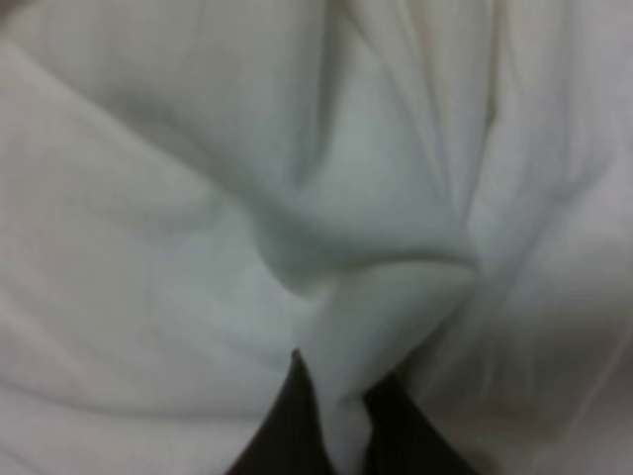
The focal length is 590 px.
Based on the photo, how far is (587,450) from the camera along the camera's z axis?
10.5 centimetres

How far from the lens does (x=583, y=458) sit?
0.106m

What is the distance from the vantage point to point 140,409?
140 mm

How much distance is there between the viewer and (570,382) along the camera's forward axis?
0.111 meters

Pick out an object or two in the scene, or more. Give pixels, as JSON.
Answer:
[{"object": "cloth", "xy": [376, 298]}]
